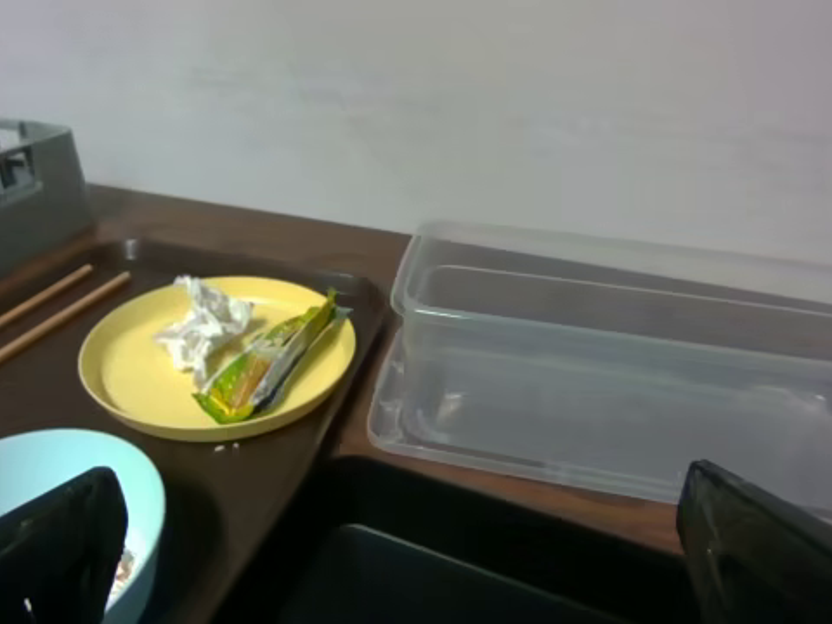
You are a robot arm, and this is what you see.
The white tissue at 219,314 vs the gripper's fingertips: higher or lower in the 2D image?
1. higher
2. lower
1. higher

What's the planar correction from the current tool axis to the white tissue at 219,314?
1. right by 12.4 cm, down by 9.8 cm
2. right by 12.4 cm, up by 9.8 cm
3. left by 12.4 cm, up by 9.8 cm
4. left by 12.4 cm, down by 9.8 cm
4. left by 12.4 cm, down by 9.8 cm

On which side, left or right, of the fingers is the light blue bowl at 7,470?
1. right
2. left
2. left

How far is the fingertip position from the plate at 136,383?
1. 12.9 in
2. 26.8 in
1. 12.9 in

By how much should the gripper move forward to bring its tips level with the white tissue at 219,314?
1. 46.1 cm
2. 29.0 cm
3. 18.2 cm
2. 29.0 cm

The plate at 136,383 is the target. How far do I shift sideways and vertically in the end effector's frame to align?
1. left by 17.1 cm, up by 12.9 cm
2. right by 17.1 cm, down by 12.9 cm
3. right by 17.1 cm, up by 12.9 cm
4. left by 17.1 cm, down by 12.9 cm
4. left by 17.1 cm, down by 12.9 cm

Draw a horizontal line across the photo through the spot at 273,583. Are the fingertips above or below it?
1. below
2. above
2. above

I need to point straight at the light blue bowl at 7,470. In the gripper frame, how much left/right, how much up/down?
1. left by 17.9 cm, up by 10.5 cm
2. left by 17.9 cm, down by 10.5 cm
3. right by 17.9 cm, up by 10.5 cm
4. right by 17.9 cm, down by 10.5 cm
2. left by 17.9 cm, down by 10.5 cm

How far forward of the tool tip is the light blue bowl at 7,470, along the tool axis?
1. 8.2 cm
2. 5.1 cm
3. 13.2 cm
3. 13.2 cm

